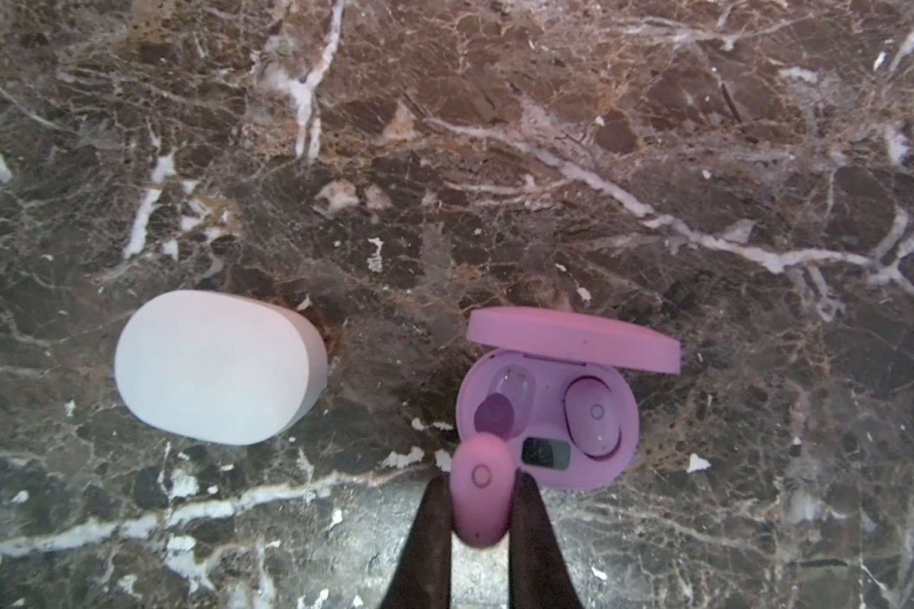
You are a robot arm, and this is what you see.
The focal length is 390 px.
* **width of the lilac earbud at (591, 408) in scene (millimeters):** 16
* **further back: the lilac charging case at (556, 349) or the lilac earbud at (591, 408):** lilac earbud
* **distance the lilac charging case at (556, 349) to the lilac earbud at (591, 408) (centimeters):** 4.4
